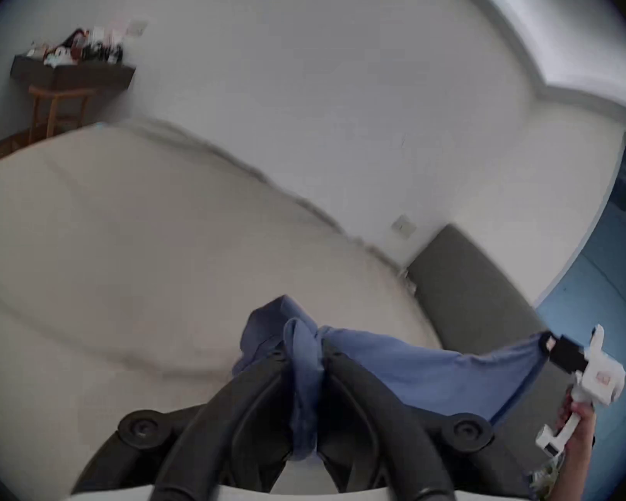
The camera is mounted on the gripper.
> Which of the spot at pixel column 184, row 186 or the spot at pixel column 321, row 87 is the shorter distance from the camera?
A: the spot at pixel column 321, row 87
B: the spot at pixel column 184, row 186
B
> camera to the spot at pixel column 410, row 180 distance pls
A: 121.3 cm
B: 65.5 cm
A
> Not the pixel distance, the real one: how far is the spot at pixel column 154, row 132 from the spot at pixel column 410, row 180?
A: 77.4 cm
B: 143.3 cm
B
> What's the distance from my viewpoint to the spot at pixel column 374, row 196?
A: 237.9 cm
B: 126.9 cm
B
